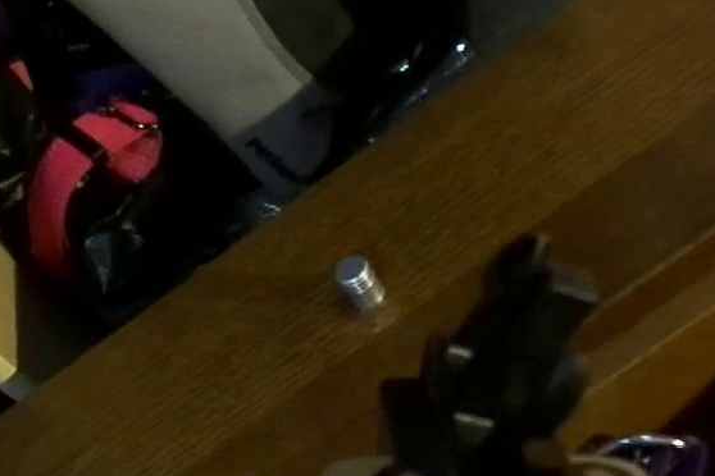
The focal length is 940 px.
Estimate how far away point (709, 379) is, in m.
0.312
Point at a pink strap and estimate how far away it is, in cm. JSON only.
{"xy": [118, 126], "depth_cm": 46.6}
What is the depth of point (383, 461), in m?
0.147
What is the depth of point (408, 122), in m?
0.368
